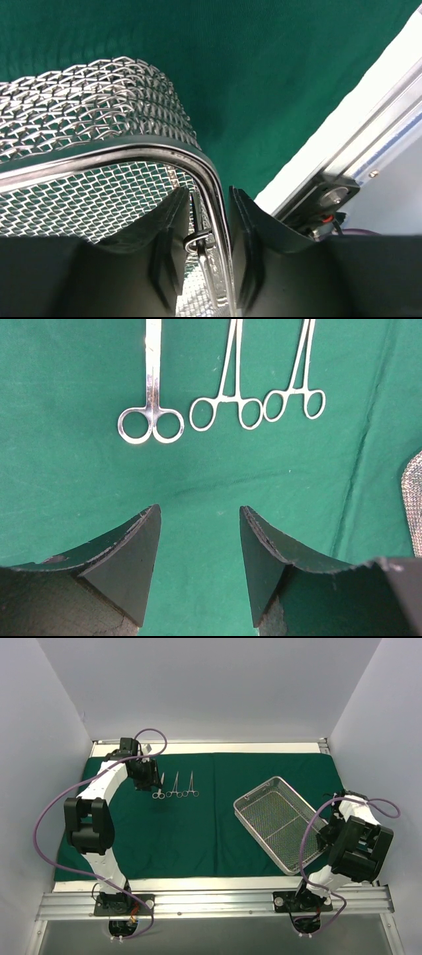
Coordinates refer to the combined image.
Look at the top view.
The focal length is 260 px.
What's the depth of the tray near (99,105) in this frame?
around 89 mm
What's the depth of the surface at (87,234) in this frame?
around 185 mm
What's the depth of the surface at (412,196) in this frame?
around 345 mm
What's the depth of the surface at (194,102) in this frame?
around 138 mm
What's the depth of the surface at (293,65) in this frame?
around 141 mm
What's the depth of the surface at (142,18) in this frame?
around 104 mm
